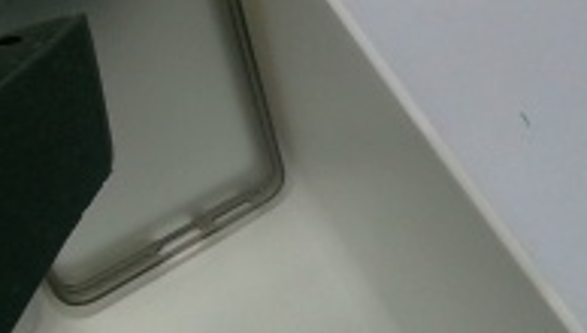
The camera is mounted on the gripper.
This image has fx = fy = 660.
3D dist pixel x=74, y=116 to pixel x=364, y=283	5.8 inches
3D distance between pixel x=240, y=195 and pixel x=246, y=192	0.1 inches
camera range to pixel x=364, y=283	8.6 inches
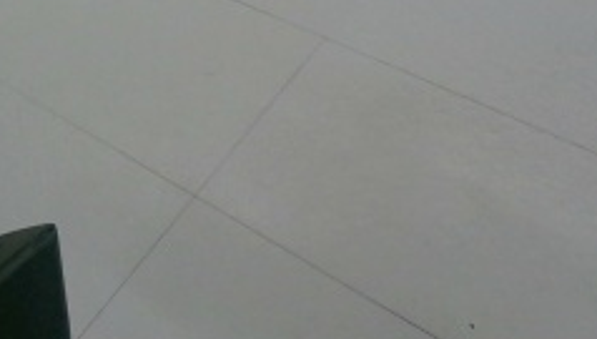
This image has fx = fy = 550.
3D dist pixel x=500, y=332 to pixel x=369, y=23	5.6 inches
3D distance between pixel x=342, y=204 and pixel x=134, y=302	3.3 inches
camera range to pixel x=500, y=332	6.9 inches
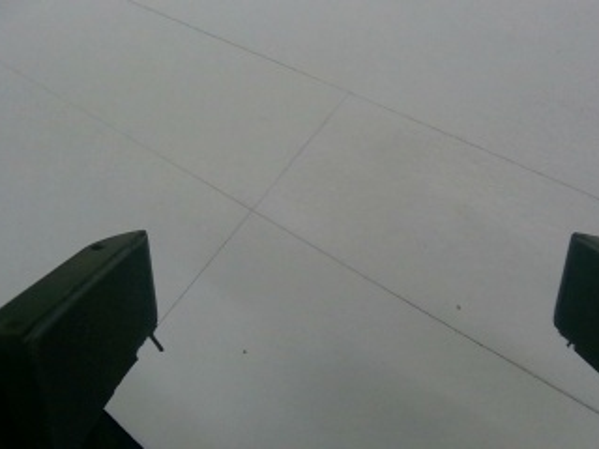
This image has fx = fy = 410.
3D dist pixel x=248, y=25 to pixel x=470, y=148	6.8 inches
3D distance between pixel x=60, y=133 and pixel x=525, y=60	11.1 inches
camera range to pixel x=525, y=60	9.2 inches
